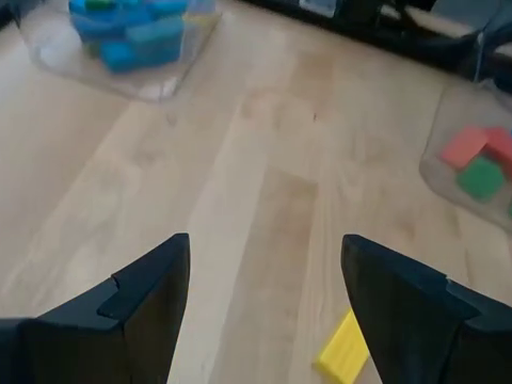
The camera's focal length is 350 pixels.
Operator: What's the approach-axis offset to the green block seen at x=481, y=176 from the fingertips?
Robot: 23.6 cm or so.
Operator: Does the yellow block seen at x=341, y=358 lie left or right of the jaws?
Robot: Easy: right.
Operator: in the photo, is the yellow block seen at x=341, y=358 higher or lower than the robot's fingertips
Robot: The yellow block seen at x=341, y=358 is lower in the photo.
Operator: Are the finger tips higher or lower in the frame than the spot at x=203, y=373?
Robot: The finger tips are higher in the frame.
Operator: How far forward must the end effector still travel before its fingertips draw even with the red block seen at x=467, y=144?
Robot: Still 26.3 cm.
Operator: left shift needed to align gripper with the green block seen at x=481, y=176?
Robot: nope
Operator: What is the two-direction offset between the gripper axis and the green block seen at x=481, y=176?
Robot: Shift 23.9 cm to the right and 4.4 cm down.
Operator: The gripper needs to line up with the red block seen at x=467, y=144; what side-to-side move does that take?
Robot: Maybe 23.5 cm to the right.
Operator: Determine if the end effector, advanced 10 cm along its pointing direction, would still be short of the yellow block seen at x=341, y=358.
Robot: nope
